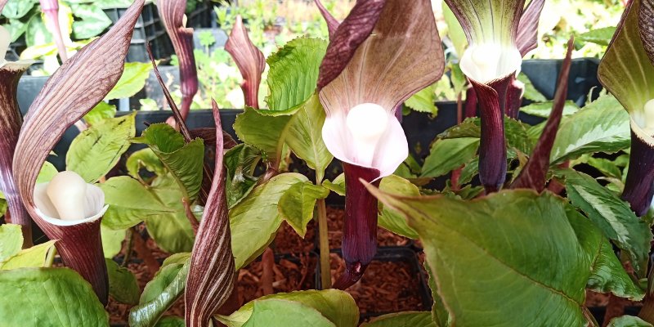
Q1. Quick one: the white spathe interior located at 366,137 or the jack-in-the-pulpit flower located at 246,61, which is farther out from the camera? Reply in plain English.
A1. The jack-in-the-pulpit flower, I'd say.

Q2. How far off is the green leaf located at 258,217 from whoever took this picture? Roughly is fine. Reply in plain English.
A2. Roughly 44 centimeters.

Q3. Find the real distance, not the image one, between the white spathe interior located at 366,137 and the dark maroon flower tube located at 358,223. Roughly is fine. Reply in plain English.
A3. approx 6 centimeters

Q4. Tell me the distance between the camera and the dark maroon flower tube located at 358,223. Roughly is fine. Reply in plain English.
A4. Looks like 39 centimeters.

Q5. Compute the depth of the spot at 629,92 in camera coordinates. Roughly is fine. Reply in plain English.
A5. Depth: 41 centimeters.

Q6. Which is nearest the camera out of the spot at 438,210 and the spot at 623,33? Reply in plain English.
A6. The spot at 438,210 is the nearer one.

